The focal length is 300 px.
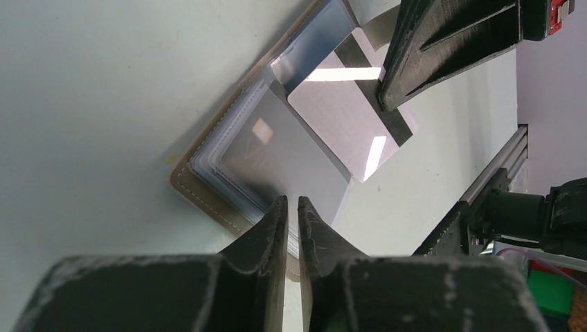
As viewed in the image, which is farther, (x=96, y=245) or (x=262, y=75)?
(x=262, y=75)

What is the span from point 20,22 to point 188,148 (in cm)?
6.7

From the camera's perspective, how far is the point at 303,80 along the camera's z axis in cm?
15.6

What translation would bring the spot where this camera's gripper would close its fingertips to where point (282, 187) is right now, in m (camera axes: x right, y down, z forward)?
(-0.005, -0.007, 0.009)

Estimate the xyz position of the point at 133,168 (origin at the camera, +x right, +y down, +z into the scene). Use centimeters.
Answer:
(-6.4, 0.0, 11.8)

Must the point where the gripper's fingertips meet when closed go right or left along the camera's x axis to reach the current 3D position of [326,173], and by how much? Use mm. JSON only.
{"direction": "right", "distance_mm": 21}

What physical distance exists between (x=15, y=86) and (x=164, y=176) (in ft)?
0.18

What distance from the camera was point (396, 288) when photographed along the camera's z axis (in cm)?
3.1

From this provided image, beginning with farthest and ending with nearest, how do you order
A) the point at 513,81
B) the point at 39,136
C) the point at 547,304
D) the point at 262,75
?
1. the point at 547,304
2. the point at 513,81
3. the point at 262,75
4. the point at 39,136

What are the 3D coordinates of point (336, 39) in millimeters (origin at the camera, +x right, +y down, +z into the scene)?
(24, -76, 175)

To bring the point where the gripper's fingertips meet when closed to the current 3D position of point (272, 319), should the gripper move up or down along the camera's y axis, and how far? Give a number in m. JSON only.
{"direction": "down", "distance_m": 0.017}

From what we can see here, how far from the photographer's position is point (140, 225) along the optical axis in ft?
0.40

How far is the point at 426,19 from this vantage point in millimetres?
150

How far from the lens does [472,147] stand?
398 mm

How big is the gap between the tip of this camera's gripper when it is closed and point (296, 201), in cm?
1.6

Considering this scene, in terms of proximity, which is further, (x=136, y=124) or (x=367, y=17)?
(x=367, y=17)

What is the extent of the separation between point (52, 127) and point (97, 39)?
3.6 cm

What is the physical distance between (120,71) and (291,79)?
0.08 m

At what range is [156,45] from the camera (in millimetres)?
121

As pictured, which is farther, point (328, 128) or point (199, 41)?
point (328, 128)

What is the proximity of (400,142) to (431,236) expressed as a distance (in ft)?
0.58

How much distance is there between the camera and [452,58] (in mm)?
169

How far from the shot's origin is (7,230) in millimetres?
94

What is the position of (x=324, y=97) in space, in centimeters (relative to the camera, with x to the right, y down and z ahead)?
(1.6, -3.9, 16.4)

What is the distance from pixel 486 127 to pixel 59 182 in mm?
503

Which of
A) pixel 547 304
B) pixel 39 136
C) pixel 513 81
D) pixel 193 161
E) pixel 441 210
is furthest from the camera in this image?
pixel 547 304

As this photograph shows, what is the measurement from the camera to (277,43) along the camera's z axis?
0.16 meters
